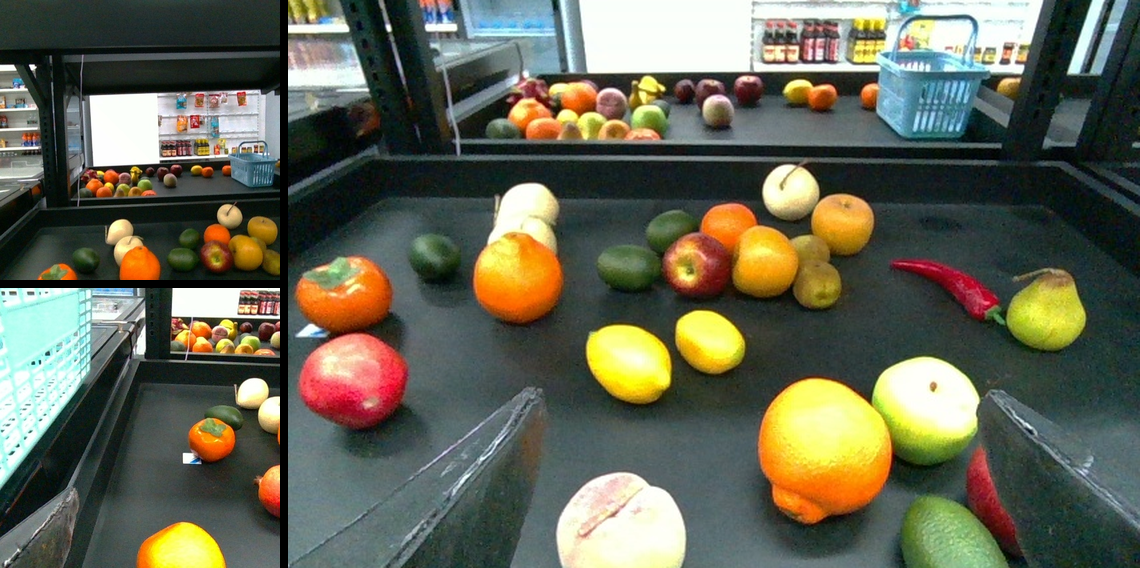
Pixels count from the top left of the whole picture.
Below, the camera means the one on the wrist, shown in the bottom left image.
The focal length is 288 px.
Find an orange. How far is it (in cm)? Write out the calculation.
Location: (182, 562)
Edges: (137, 558), (225, 562)
Apparent span = sqrt((225 - 137)^2 + (562 - 558)^2) = 88 px
True span: about 9.7 cm
Depth = focal length * true span / apparent span = 288 * 9.7 / 88 = 31.7 cm
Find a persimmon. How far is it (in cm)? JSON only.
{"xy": [211, 439], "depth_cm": 54.7}
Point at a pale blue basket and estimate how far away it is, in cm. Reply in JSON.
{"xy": [8, 370], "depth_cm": 23.2}
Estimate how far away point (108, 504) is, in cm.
47.5
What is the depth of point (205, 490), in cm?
51.4
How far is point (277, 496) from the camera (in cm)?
41.6
